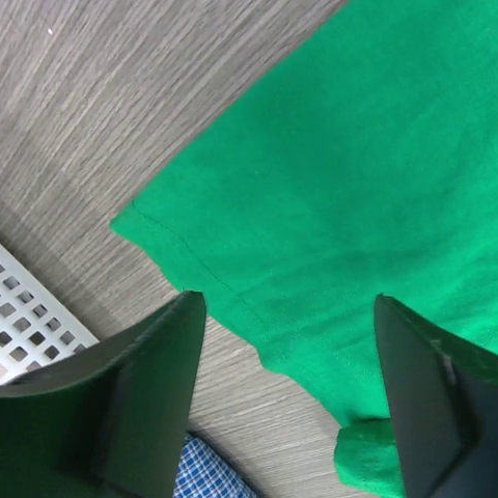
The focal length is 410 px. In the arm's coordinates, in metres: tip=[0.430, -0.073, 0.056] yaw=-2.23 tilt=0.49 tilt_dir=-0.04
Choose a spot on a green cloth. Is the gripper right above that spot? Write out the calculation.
Green cloth: pixel (429, 158)
Going straight down, the gripper lands at: (311, 260)
Error right in the picture ≈ 0.042 m
Error up in the picture ≈ 0.048 m
Picture right, in the arm's axes = (cos(yaw), sin(yaw)) = (cos(-2.23), sin(-2.23)) = (-0.612, -0.790)
Picture up, in the arm's axes = (-sin(yaw), cos(yaw)) = (0.790, -0.612)
Move = error right × picture right + error up × picture up = 0.042 × (-0.612, -0.790) + 0.048 × (0.790, -0.612) = (0.012, -0.063) m
Goal = tip + move = (0.430, -0.073) + (0.012, -0.063) = (0.442, -0.136) m
Distance to move = √(0.012² + (-0.063)²) = 0.064 m
Lined up (within 0.02 m)? 0.064 ≥ 0.02, so no
